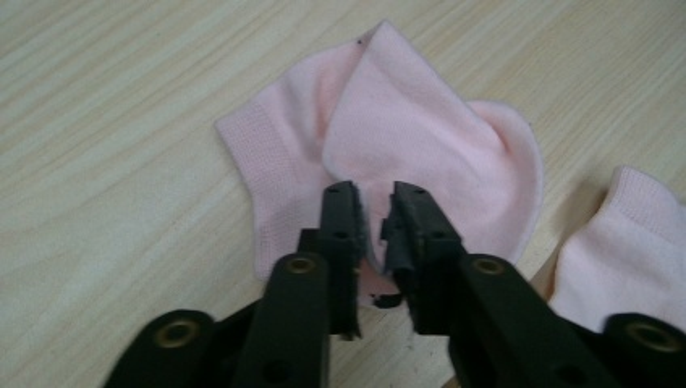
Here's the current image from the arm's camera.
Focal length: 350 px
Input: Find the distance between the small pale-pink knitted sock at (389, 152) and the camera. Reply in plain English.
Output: From the viewpoint of this photo, the small pale-pink knitted sock at (389, 152) is 0.107 meters away.
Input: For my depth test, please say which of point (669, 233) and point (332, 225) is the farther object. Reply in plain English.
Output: Between point (669, 233) and point (332, 225), the greater distance from the camera belongs to point (669, 233).
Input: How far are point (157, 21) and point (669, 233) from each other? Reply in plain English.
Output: The actual distance between point (157, 21) and point (669, 233) is close to 0.213 meters.
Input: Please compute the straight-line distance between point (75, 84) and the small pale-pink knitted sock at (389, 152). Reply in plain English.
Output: Point (75, 84) and the small pale-pink knitted sock at (389, 152) sit about 0.124 meters from each other.
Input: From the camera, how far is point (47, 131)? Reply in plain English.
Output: Point (47, 131) has a depth from the camera of 0.129 meters.
